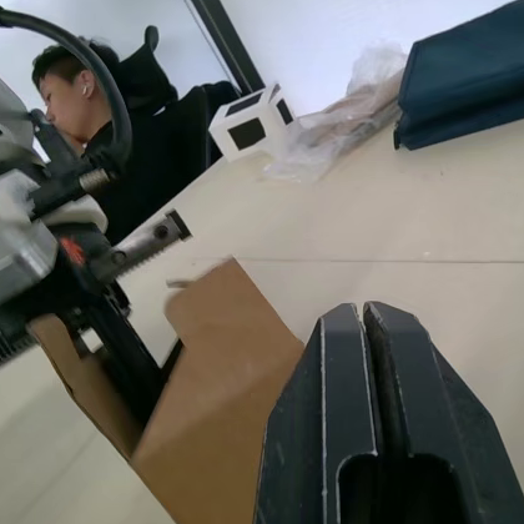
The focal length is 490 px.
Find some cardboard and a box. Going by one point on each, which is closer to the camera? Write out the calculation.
Cardboard: at (223, 346), depth ≈ 14.8 cm
Box: at (248, 125), depth ≈ 76.4 cm
Compare the depths: 14.8 < 76.4
Answer: cardboard
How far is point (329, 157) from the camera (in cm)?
59.0
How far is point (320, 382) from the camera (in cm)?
7.0
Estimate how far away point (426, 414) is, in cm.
6.3
